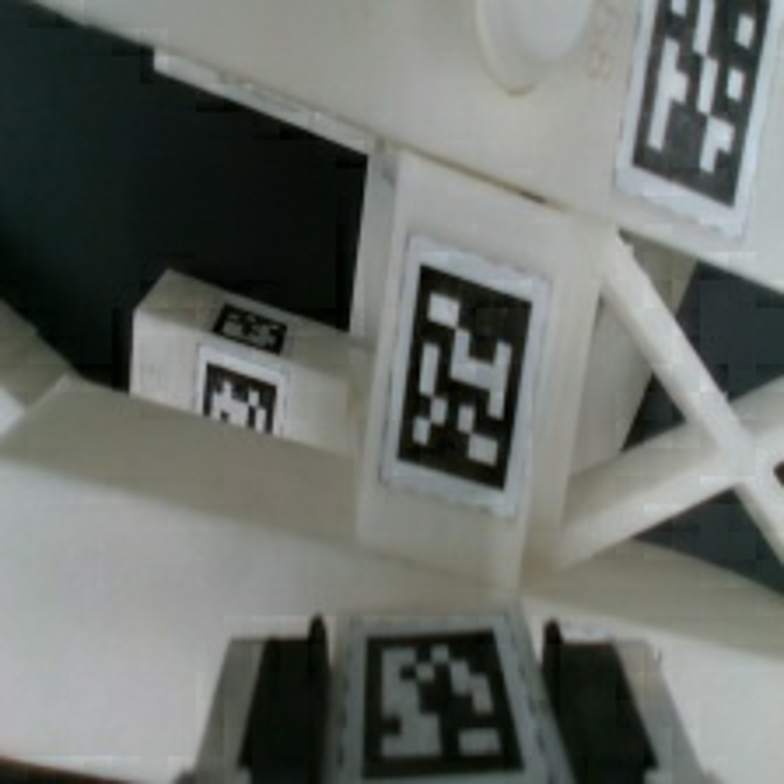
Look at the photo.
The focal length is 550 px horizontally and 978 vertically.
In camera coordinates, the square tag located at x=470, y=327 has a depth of 0.095 m.
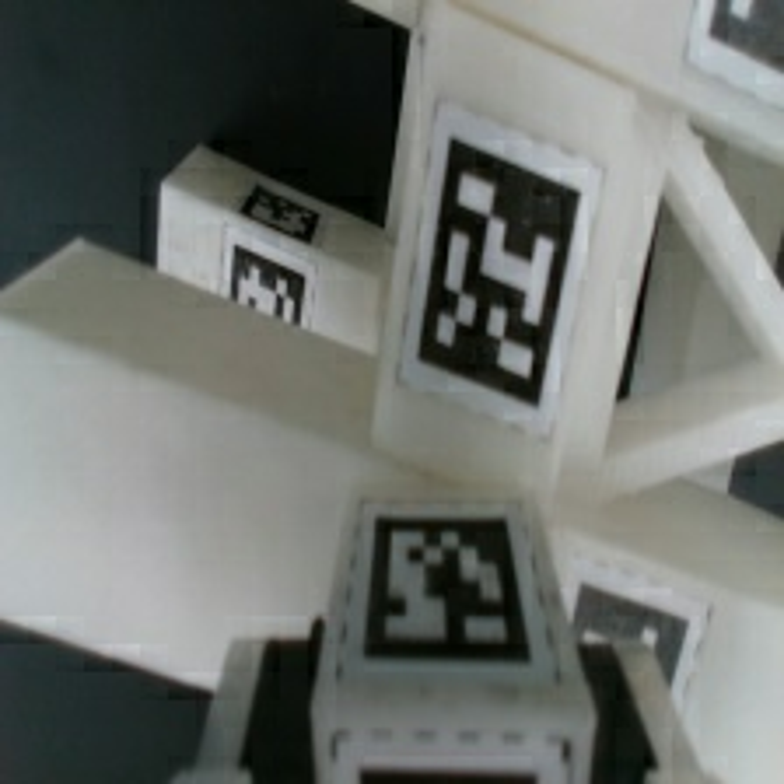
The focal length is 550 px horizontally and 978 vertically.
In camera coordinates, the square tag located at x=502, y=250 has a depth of 0.083 m.
